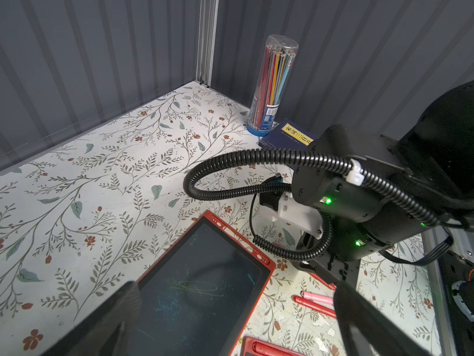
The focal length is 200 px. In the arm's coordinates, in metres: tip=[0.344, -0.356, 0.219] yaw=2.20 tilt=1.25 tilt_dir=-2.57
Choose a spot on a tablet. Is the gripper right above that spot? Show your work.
Tablet: pixel (202, 287)
Going straight down, the gripper lands at: (207, 348)
Offset right in the image: about -0.012 m
Offset up in the image: about 0.061 m
Image right, in the arm's axes = (cos(yaw), sin(yaw)) = (cos(2.20), sin(2.20)) = (-0.589, 0.808)
Image up, in the arm's axes = (-sin(yaw), cos(yaw)) = (-0.808, -0.589)
Move = offset right * image right + offset up * image up = -0.012 * (-0.589, 0.808) + 0.061 * (-0.808, -0.589) = (-0.042, -0.046) m
New position = tip + move = (0.344, -0.356) + (-0.042, -0.046) = (0.302, -0.402) m
Length of the move = sqrt((-0.042)^2 + (-0.046)^2) = 0.062 m
Lined up (within 0.02 m)? 0.062 >= 0.02, so no
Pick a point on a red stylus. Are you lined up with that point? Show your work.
Red stylus: pixel (299, 299)
Going straight down, the gripper lands at: (207, 348)
Offset right in the image: about 0.128 m
Offset up in the image: about 0.054 m
Image right, in the arm's axes = (cos(yaw), sin(yaw)) = (cos(2.20), sin(2.20)) = (-0.589, 0.808)
Image up, in the arm's axes = (-sin(yaw), cos(yaw)) = (-0.808, -0.589)
Move = offset right * image right + offset up * image up = 0.128 * (-0.589, 0.808) + 0.054 * (-0.808, -0.589) = (-0.119, 0.072) m
New position = tip + move = (0.344, -0.356) + (-0.119, 0.072) = (0.225, -0.284) m
Length of the move = sqrt((-0.119)^2 + 0.072^2) = 0.139 m
Lined up (within 0.02 m)? 0.139 >= 0.02, so no
